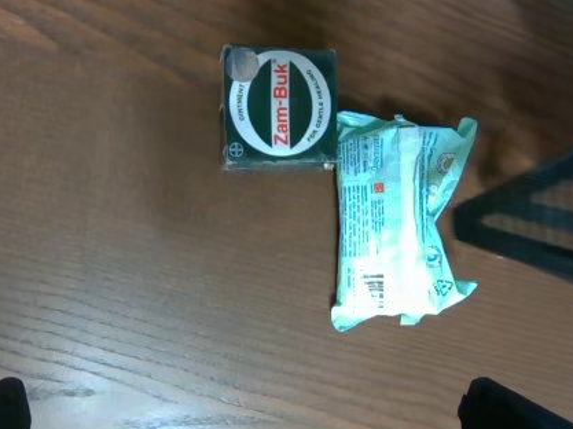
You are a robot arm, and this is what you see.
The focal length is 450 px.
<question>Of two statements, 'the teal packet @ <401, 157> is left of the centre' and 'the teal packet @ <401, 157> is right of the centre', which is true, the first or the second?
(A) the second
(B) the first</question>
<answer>(A) the second</answer>
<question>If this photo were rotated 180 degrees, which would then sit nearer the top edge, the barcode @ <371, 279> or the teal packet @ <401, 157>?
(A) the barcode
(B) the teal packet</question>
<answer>(A) the barcode</answer>
